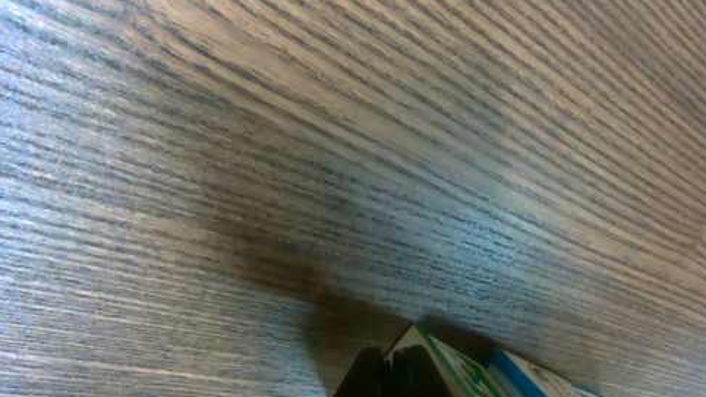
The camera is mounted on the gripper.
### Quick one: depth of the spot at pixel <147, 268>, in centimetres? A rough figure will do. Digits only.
9

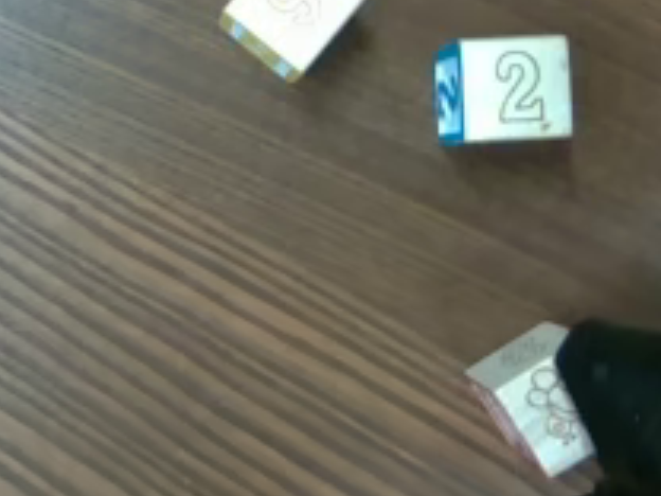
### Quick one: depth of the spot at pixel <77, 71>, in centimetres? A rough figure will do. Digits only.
32

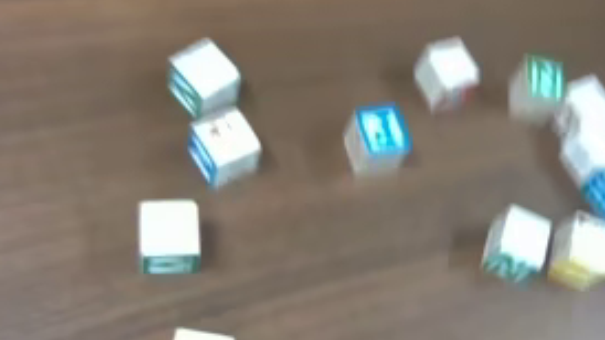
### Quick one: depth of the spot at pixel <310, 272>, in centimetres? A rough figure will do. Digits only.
42

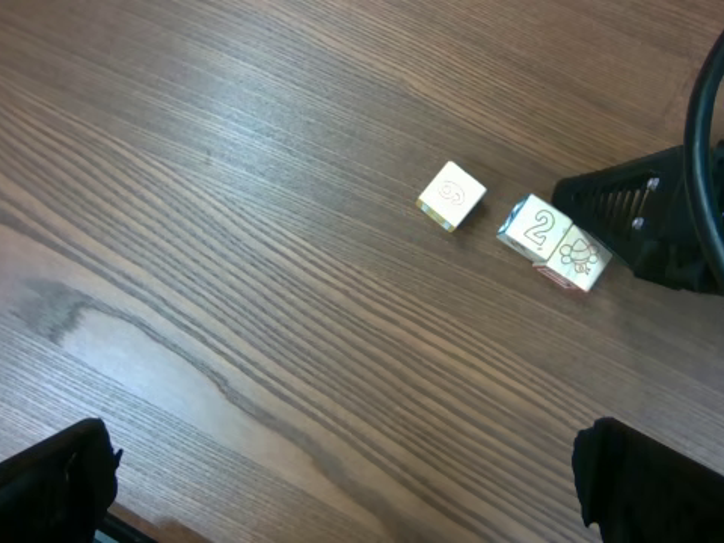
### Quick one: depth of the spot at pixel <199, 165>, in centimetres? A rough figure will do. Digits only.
34

